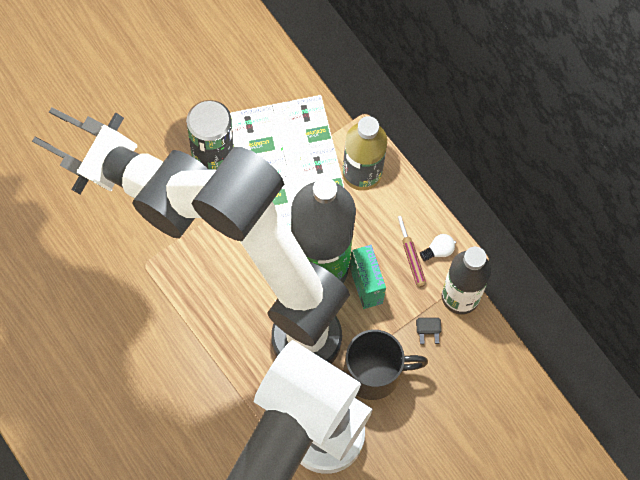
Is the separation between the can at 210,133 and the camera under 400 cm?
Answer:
Yes
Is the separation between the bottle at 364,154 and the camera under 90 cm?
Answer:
No
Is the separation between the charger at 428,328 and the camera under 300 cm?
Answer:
Yes
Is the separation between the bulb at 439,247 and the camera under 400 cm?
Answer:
Yes
